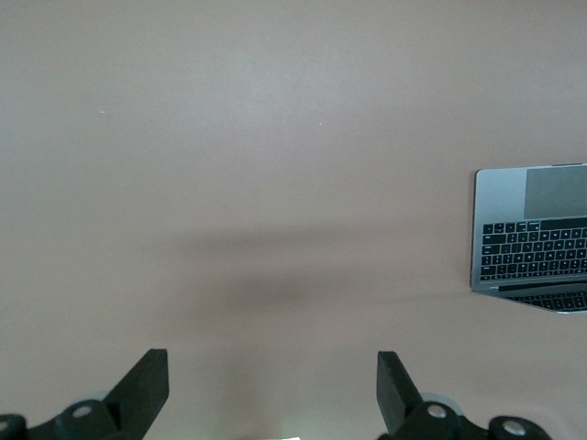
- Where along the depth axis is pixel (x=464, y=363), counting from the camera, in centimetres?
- 64.7 centimetres
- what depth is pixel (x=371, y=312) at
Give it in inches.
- 24.4 inches
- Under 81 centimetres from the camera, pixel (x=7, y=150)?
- Yep
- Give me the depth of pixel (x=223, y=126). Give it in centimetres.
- 54.6 centimetres
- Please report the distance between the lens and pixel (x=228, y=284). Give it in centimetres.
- 59.6 centimetres
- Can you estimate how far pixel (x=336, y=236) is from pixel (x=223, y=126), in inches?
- 9.9 inches
